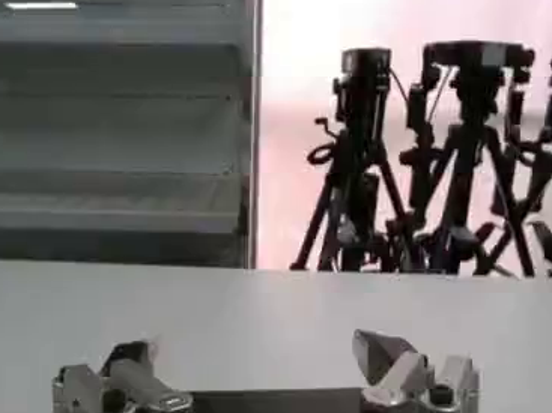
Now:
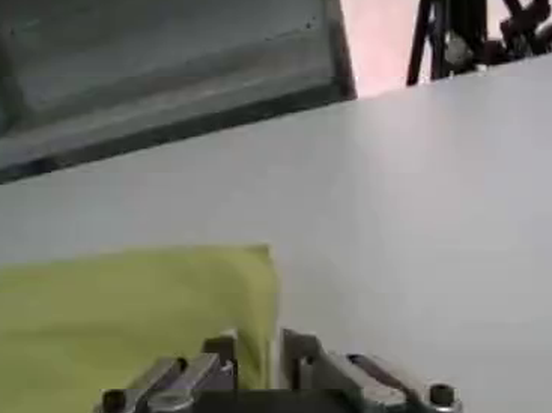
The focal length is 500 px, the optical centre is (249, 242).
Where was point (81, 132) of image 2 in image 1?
out of view
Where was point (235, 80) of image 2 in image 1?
[144, 205]
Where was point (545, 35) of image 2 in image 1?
[419, 240]
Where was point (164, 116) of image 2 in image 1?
[64, 220]
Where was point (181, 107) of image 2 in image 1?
[84, 216]
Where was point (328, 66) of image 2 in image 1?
[235, 218]
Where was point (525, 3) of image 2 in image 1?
[407, 211]
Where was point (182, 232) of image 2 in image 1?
[35, 370]
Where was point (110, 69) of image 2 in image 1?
[25, 157]
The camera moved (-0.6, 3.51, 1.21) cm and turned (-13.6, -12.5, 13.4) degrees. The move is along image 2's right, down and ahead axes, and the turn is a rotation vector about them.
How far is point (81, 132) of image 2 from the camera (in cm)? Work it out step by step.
Same point in image 1: out of view, so can't triangulate
Depth ≈ 108.3 cm
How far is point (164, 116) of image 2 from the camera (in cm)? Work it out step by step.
Same point in image 1: (64, 220)
Lens distortion: small
Corrected for the turn = (64, 220) rotated by (13.6, 12.5, -13.4) degrees = (163, 134)
Parallax in y = 134 − 116 = 18 px
Pixels from centre = 134 − 242 = -108 px
Depth = (focal length × move down − pixels from centre × move ahead) / parallax = (500 × 3.51 − (-108) × 1.21) / 18 = (1755 − (-130.68)) / 18 = 1885.68 / 18 = 104.8 cm
